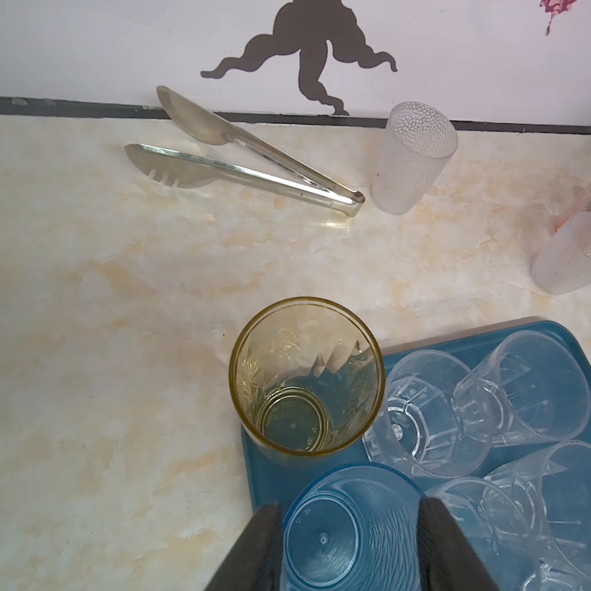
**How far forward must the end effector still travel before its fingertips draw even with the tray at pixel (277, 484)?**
14.2 cm

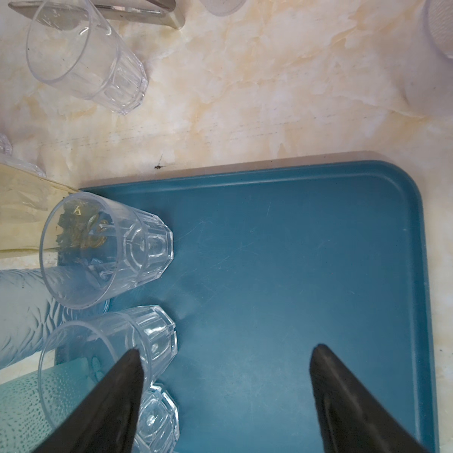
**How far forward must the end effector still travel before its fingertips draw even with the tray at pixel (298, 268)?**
12.5 cm

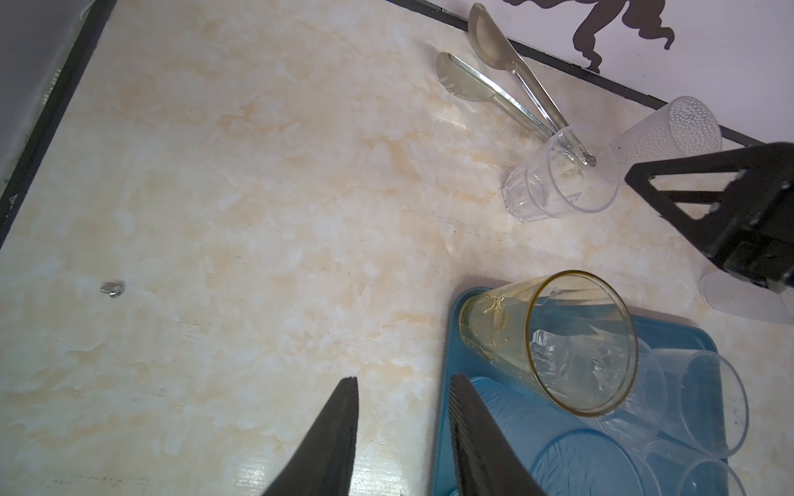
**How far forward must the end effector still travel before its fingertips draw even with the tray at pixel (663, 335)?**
20.2 cm

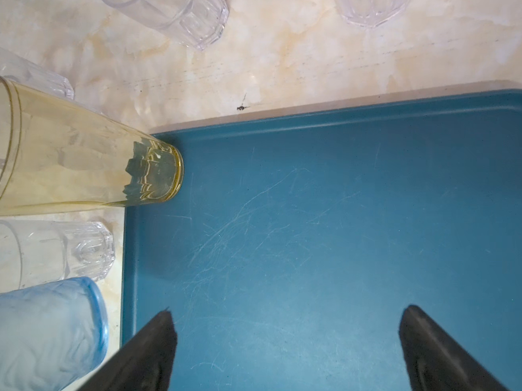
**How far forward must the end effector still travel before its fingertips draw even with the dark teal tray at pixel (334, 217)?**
12.2 cm

